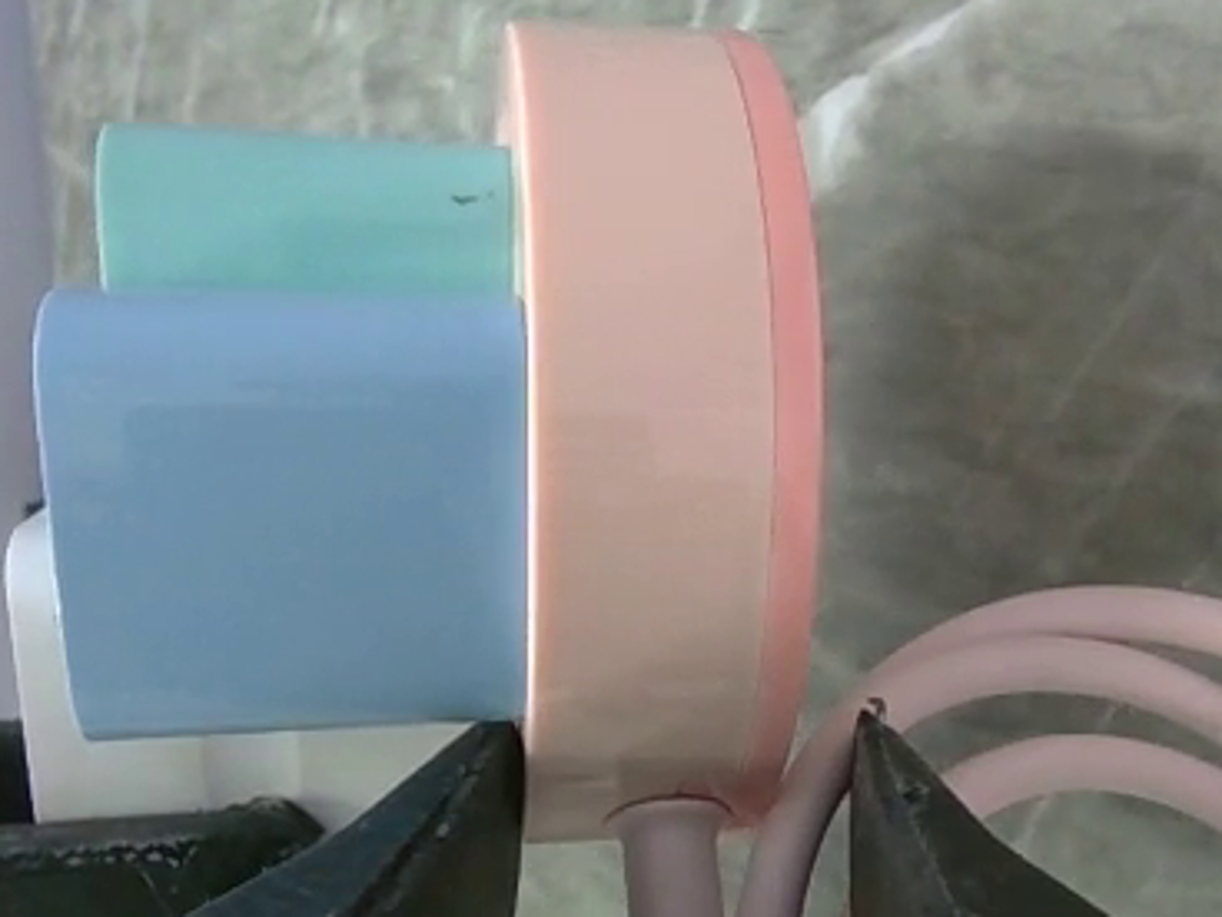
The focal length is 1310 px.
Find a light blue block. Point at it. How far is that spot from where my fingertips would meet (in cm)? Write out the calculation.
Where the fingertips would meet: at (682, 757), depth ≈ 14.9 cm
Light blue block: at (287, 476), depth ≈ 11.0 cm
Ahead = object depth − fingertip depth = 11.0 − 14.9 = -3.9 cm
Right of the fingertips ≈ -3.2 cm
Down from the fingertips ≈ -2.8 cm
Distance = √(ahead² + right² + down²) = √((-3.9)² + (-3.2)² + (-2.8)²) = 5.8 cm
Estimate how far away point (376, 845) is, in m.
0.105
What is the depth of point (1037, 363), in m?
0.205
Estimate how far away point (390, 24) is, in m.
0.310
